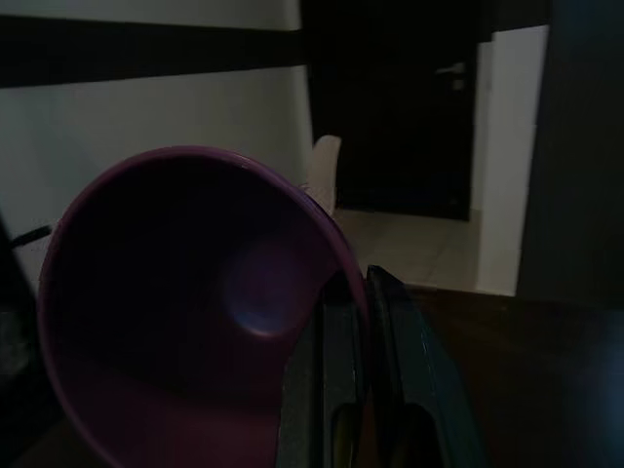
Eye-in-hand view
viewer distance to the spot at (265,247) - 14.0 centimeters
lens-to-spot at (314,323) distance - 8.2 centimeters
distance between the spot at (340,347) and the purple bowl at (176,311) - 8.3 centimeters
